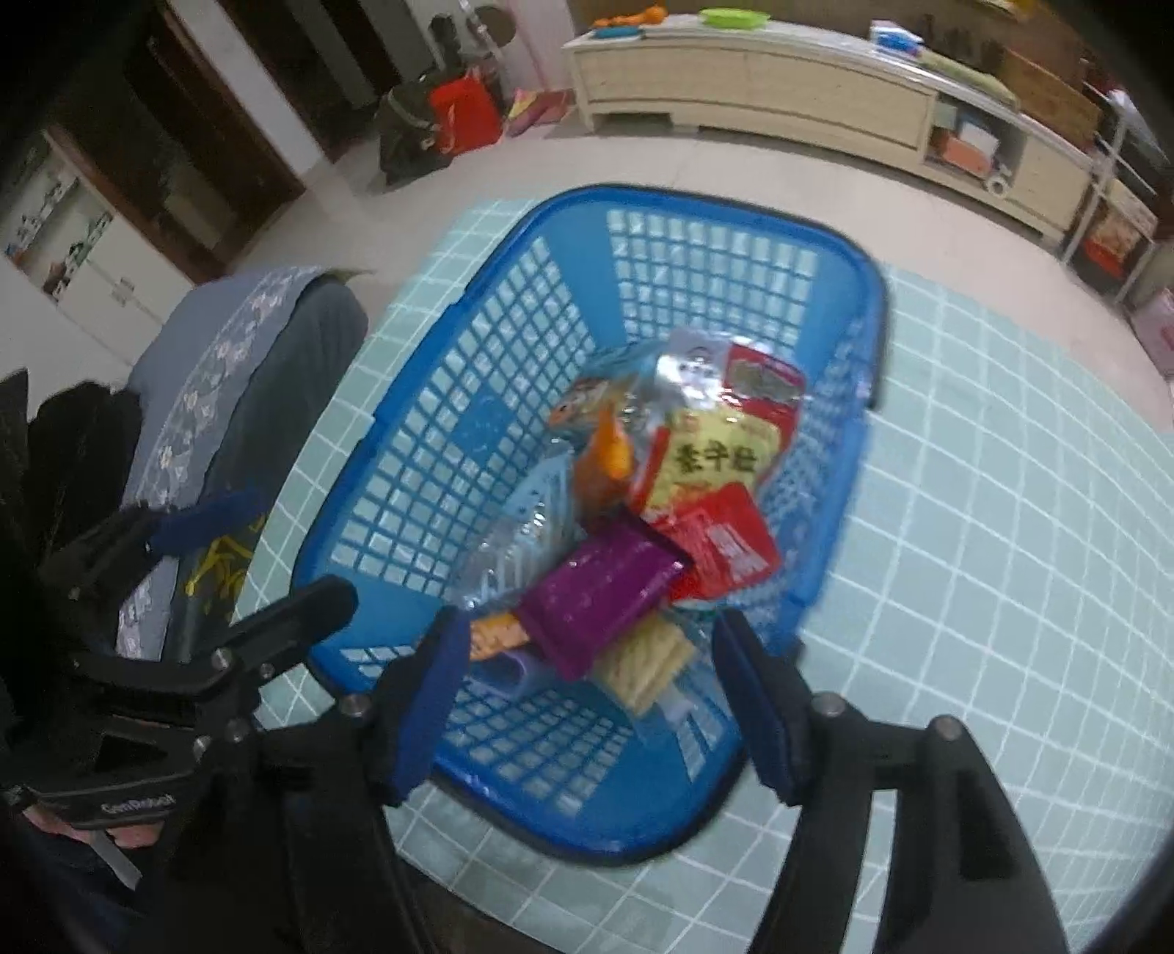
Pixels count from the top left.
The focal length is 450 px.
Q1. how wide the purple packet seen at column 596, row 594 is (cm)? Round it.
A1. Best guess: 4 centimeters.

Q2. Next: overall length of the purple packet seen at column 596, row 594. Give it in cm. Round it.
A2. Roughly 7 centimeters at its longest.

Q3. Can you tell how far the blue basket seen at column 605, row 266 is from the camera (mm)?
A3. Maybe 233 millimeters.

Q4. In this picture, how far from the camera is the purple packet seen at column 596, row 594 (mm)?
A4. The camera is 187 millimeters from the purple packet seen at column 596, row 594.

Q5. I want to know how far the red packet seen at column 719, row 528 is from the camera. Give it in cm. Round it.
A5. The depth is 19 centimeters.

